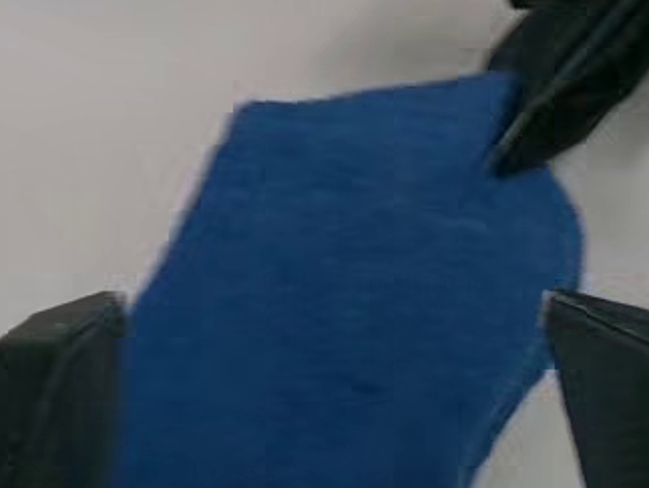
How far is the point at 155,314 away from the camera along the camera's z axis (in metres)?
0.148

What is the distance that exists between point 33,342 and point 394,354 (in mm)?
84

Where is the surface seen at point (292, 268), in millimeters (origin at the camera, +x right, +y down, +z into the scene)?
(-7, 5, 156)

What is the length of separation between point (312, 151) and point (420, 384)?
0.185ft

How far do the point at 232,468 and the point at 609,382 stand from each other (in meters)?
0.065

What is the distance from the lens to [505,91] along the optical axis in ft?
0.638

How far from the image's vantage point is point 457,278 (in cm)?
16.0

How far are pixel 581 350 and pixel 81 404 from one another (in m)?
0.054

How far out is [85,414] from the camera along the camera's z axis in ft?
0.251

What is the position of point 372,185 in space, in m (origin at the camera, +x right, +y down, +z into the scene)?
(0.010, -0.012, 0.166)

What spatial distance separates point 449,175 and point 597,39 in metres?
0.049

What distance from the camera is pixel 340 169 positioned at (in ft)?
0.547

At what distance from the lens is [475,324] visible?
0.154 m

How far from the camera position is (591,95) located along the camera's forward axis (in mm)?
192

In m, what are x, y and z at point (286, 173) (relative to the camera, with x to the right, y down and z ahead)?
(-0.008, -0.015, 0.167)

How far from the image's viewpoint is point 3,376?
2.72 inches

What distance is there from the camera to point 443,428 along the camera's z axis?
0.139 meters
